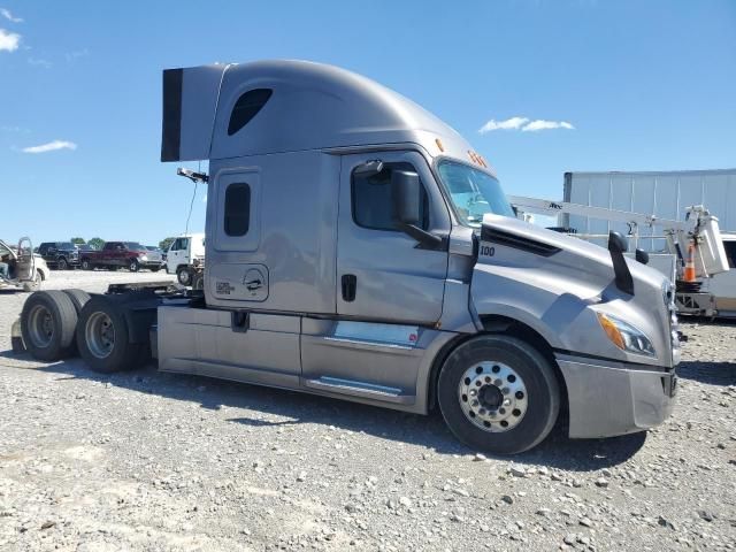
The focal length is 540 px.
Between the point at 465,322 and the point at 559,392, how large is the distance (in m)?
0.90

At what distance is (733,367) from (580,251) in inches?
208

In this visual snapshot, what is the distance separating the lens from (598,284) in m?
4.22

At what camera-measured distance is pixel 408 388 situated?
4680 millimetres

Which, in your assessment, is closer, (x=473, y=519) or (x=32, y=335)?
(x=473, y=519)

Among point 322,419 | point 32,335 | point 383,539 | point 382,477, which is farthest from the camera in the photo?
point 32,335

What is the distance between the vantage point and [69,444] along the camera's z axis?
4297 millimetres

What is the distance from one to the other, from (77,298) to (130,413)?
10.5 feet

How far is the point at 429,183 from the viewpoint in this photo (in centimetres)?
468

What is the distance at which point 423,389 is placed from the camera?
4.59 m

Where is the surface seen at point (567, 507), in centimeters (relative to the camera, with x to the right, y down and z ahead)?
(127, 147, 342)

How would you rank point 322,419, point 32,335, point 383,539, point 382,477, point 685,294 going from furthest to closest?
point 685,294
point 32,335
point 322,419
point 382,477
point 383,539

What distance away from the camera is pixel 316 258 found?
5.16 meters

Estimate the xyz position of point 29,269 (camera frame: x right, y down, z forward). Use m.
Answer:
(-11.17, -0.21, 17.73)

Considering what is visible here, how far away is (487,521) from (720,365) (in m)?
6.56

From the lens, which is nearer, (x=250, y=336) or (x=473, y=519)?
(x=473, y=519)

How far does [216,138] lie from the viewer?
587cm

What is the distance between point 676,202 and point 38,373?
1440 centimetres

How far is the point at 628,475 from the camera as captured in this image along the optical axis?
3.93 metres

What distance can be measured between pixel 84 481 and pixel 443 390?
2722mm

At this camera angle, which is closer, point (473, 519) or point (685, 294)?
point (473, 519)

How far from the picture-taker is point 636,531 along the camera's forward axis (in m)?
3.14

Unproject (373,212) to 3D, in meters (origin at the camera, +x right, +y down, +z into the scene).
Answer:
(0.05, -0.59, 4.93)
